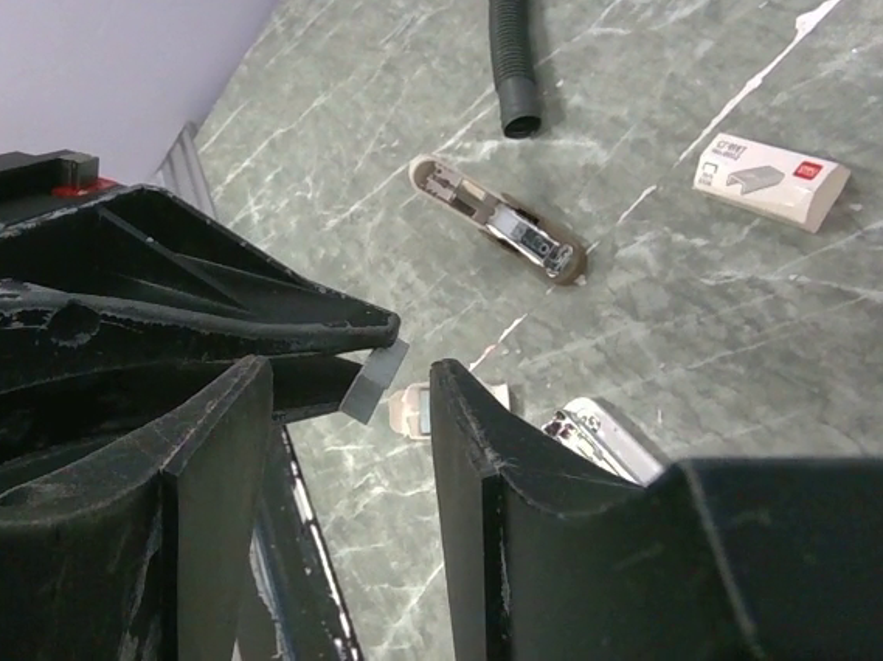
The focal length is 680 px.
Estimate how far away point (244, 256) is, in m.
0.18
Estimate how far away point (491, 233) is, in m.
0.40
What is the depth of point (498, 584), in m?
0.07
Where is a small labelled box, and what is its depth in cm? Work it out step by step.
Pixel: (782, 183)
Endpoints: (758, 214), (780, 149)
Apparent size = sqrt((780 - 758)**2 + (214 - 149)**2) = 69 px
Real size ~ 2.9 cm
Distance = focal length * real size / apparent size = 680 * 2.9 / 69 = 28.6 cm
